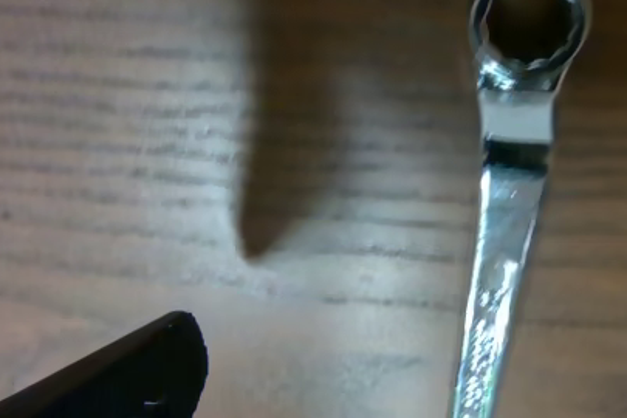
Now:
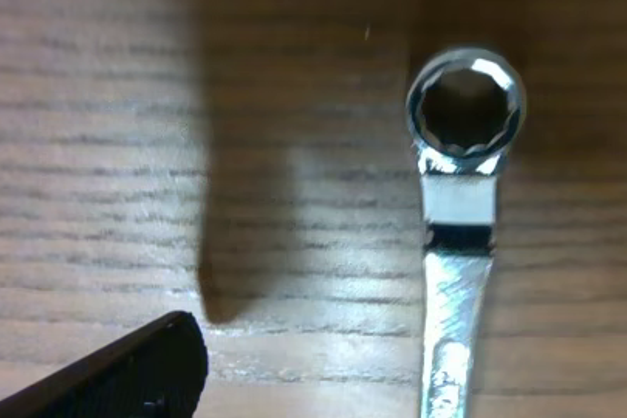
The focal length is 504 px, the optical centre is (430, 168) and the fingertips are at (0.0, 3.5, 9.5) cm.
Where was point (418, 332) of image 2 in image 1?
[463, 256]
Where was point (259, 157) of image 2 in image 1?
[318, 73]
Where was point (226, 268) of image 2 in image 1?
[280, 187]
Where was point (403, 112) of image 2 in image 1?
[465, 25]
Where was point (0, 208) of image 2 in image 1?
[69, 120]
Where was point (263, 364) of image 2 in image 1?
[311, 285]
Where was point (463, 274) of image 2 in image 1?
[518, 191]
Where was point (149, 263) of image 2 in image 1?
[206, 179]
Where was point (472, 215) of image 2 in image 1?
[530, 133]
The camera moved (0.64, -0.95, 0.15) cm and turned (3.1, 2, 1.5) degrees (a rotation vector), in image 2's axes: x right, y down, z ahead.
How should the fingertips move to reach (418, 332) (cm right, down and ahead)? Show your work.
Same point in image 1: (463, 256)
Lens distortion: small
Without the rotation = (463, 256) rotated by (-3.1, -2, -1.5) degrees = (448, 284)
Parallax in y = 284 - 332 = -48 px
Pixels from centre = 284 - 168 = 116 px
Depth = (focal length · move down - pixels from centre · move ahead) / parallax = (504 · (-0.95) - 116 · 0.15) / (-48) = (-478.8 - 17.4) / (-48) = -496.2 / (-48) = 10.3 cm
Right of the camera = (x - centre x) · depth / focal length = (418 - 430) · 10.3 / 504 = -0.2 cm
Down from the camera = (y - centre y) · depth / focal length = (332 - 168) · 10.3 / 504 = 3.4 cm
From the fingertips = (right, down, depth) - fingertips = (-0.2, 3.4, 10.3) - (0.0, 3.5, 9.5) = (-0.2, -0.1, 0.8) cm
Would closing now pinch that exact spot? maybe
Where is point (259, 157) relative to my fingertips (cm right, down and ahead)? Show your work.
Same point in image 1: (318, 73)
Lens distortion: small
Without the rotation = (318, 73) rotated by (-3.1, -2, -1.5) degrees = (298, 103)
Parallax in y = 103 - 157 = -54 px
Pixels from centre = 103 - 168 = -65 px
Depth = (focal length · move down - pixels from centre · move ahead) / parallax = (504 · (-0.95) - (-65) · 0.15) / (-54) = (-478.8 - (-9.75)) / (-54) = -469.05 / (-54) = 8.7 cm
Right of the camera = (x - centre x) · depth / focal length = (259 - 430) · 8.7 / 504 = -3.0 cm
Down from the camera = (y - centre y) · depth / focal length = (157 - 168) · 8.7 / 504 = -0.2 cm
From the fingertips = (right, down, depth) - fingertips = (-3.0, -0.2, 8.7) - (0.0, 3.5, 9.5) = (-3.0, -3.7, -0.8) cm
Would closing now pinch that exact spot? no
